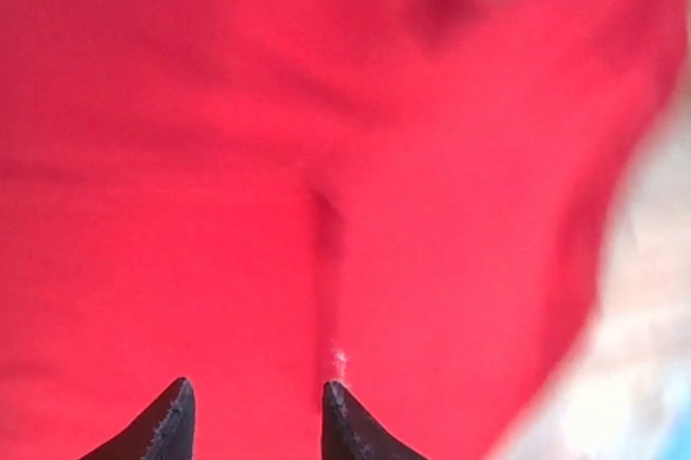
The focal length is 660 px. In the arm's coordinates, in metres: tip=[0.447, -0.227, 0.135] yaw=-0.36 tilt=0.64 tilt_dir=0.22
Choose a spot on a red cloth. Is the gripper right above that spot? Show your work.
Red cloth: pixel (56, 155)
Spot straight below the gripper: (84, 218)
Error right in the image ≈ -0.007 m
Error up in the image ≈ 0.024 m
Image right, in the arm's axes = (cos(yaw), sin(yaw)) = (cos(-0.36), sin(-0.36)) = (0.936, -0.352)
Image up, in the arm's axes = (-sin(yaw), cos(yaw)) = (0.352, 0.936)
Move = error right * image right + error up * image up = -0.007 * (0.936, -0.352) + 0.024 * (0.352, 0.936) = (0.002, 0.025) m
New position = tip + move = (0.447, -0.227) + (0.002, 0.025) = (0.449, -0.202) m
Length of the move = sqrt(0.002^2 + 0.025^2) = 0.025 m
Lined up (within 0.02 m)? 0.025 >= 0.02, so no
